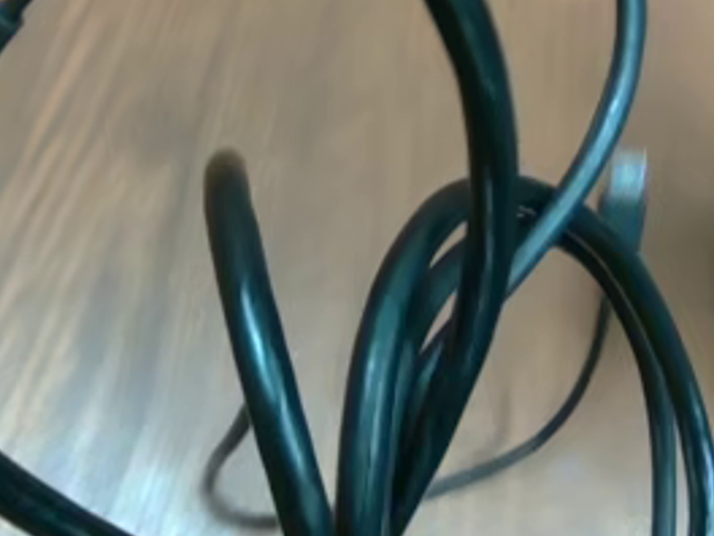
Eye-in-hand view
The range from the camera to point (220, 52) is 429 mm.
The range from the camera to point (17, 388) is 353 mm.
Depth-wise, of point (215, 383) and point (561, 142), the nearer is point (215, 383).
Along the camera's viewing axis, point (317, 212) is 394 mm out.
